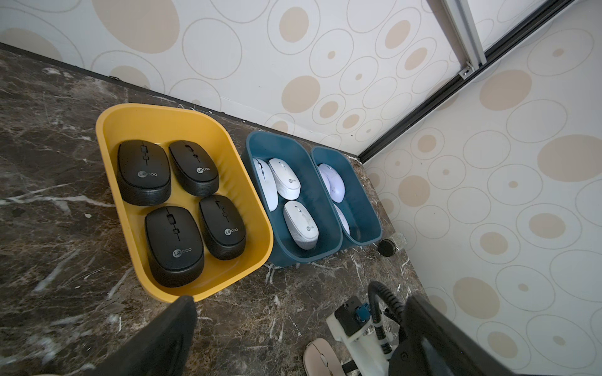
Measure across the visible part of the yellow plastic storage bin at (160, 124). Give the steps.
Real size ≈ 16.3 cm
Edge pixels: (118, 214), (248, 175)
Apparent size = √((248 - 118)² + (214 - 175)²) = 136 px
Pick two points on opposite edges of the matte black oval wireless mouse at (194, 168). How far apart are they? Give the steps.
Real size ≈ 9.2 cm
Edge pixels: (189, 141), (201, 197)
Apparent size = √((201 - 189)² + (197 - 141)²) = 57 px
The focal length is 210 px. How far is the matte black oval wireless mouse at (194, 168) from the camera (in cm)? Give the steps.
Distance = focal length · real size / apparent size = 210 · 9.2 / 57 = 33.9 cm
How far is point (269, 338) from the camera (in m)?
0.29
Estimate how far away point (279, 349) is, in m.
0.30
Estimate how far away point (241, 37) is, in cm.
38.6
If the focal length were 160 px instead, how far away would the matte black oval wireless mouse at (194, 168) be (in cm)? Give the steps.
Distance = focal length · real size / apparent size = 160 · 9.2 / 57 = 25.8 cm
